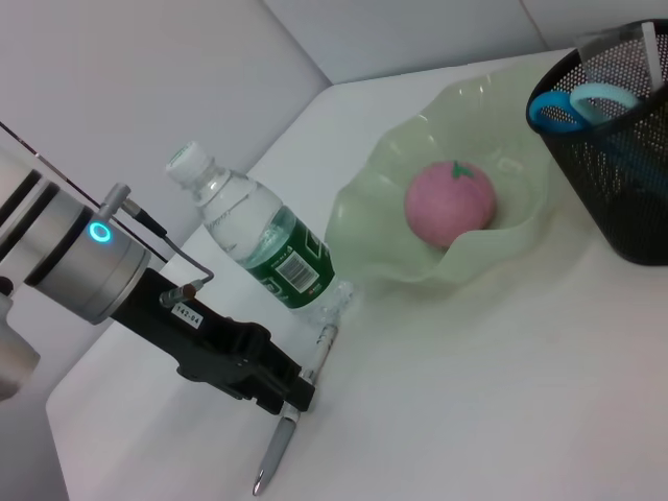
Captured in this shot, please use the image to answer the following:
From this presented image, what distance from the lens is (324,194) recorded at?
70.1 cm

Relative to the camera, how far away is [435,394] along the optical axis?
0.389 metres

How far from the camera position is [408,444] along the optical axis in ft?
1.236

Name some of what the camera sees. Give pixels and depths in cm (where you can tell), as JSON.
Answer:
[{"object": "white strip", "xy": [653, 42]}, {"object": "silver-white pen", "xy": [283, 434], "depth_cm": 44.8}, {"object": "bottle", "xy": [261, 245], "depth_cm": 47.3}]

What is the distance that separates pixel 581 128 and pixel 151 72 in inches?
26.66

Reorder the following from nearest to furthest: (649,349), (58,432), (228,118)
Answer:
(649,349), (58,432), (228,118)

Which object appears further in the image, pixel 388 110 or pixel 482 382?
pixel 388 110

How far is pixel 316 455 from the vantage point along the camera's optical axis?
1.383ft

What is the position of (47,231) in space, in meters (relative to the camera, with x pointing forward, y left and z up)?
(0.340, 0.157, 0.011)

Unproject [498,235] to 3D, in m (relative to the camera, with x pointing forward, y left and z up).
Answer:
(0.372, -0.092, 0.010)

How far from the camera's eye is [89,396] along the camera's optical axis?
2.438ft

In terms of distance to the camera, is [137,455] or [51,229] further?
[137,455]

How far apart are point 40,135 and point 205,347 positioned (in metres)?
0.536

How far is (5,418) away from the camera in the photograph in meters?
0.810

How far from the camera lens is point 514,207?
461mm

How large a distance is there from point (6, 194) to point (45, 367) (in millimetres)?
570

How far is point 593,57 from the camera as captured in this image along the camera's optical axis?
285 millimetres

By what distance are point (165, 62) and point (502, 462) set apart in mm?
710
